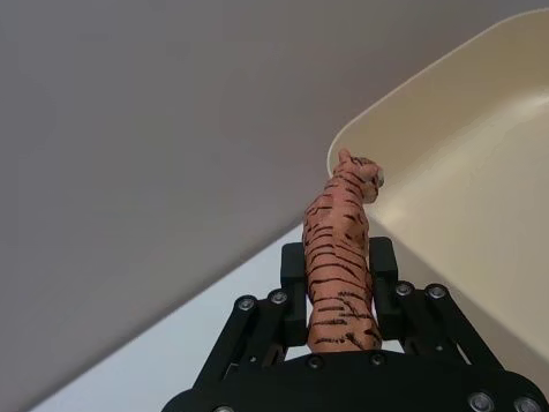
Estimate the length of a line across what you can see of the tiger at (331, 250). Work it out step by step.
True span ≈ 2.2 cm
Opposite edges: (304, 250), (368, 251)
Apparent span = sqrt((368 - 304)^2 + (251 - 250)^2) = 64 px
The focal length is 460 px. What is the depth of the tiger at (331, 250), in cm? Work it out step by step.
Distance = focal length * true span / apparent span = 460 * 2.2 / 64 = 15.8 cm
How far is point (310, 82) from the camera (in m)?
0.318
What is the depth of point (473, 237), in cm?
30.7
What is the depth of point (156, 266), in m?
0.312
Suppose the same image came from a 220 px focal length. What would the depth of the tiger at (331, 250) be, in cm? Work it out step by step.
Distance = focal length * true span / apparent span = 220 * 2.2 / 64 = 7.6 cm
